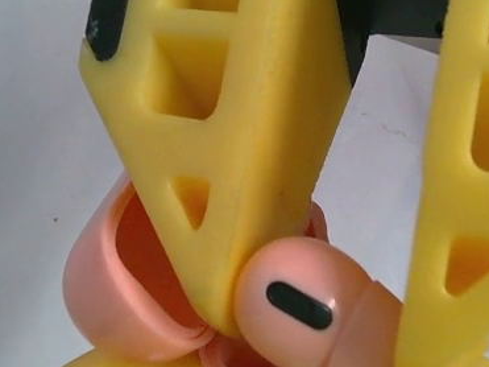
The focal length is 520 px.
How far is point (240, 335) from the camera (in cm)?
6.1
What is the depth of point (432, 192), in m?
0.05
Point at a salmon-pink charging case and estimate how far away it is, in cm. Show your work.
Location: (127, 300)
Opposite edges: (87, 224), (162, 360)
Size in pixels = sqrt((162 - 87)**2 + (360 - 224)**2) = 155 px
Real size ~ 1.9 cm
Depth = focal length * real size / size in pixels = 520 * 1.9 / 155 = 6.4 cm
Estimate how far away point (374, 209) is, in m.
0.40
